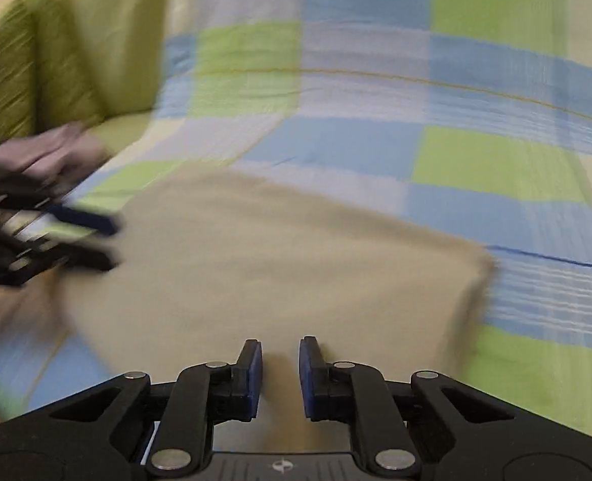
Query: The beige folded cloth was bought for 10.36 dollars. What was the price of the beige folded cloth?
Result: 10.36 dollars
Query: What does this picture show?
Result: A black gripper faces a folded beige cloth on a blue, green and white checked sheet, with another dark gripper reaching in from the left and green cushions behind.
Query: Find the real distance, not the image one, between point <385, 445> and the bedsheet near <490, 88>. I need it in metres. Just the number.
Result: 0.476
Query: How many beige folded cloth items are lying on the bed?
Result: One
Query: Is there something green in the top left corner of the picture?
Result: Yes
